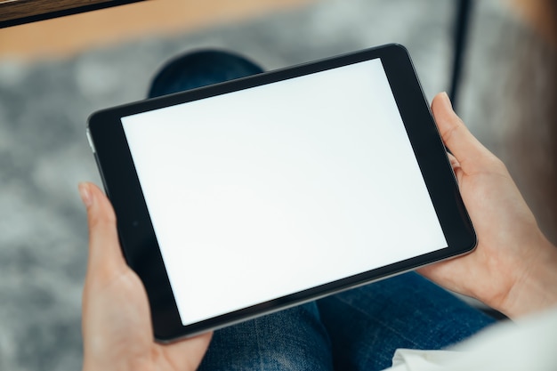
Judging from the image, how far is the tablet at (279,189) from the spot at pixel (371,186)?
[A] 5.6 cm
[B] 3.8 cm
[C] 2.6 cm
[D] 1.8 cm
[A]
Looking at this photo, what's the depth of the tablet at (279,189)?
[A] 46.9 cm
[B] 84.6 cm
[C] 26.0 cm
[A]
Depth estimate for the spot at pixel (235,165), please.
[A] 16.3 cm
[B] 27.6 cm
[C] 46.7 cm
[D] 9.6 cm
[C]
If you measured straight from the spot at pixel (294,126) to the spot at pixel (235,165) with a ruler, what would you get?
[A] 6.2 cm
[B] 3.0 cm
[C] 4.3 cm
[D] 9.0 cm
[C]
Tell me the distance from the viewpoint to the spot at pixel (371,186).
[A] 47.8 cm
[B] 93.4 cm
[A]
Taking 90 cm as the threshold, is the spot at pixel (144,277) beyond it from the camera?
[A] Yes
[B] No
[B]
